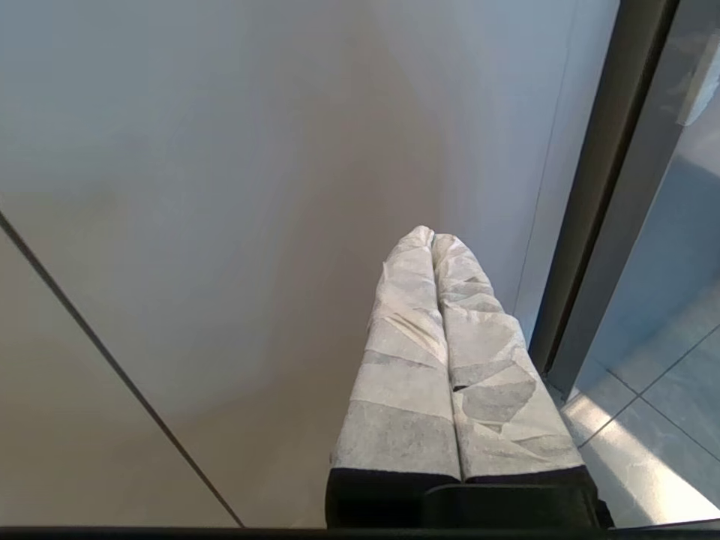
How far off is the spot at (659,55) from whoever took this picture, in mm?
476
Give me the range from the camera to the spot at (282,518). Give it in mm.
660
Could you estimate how much farther the spot at (193,502) is from the camera than the spot at (241,368), in mm?
82
What's the depth to the spot at (75,96), in mm?
244
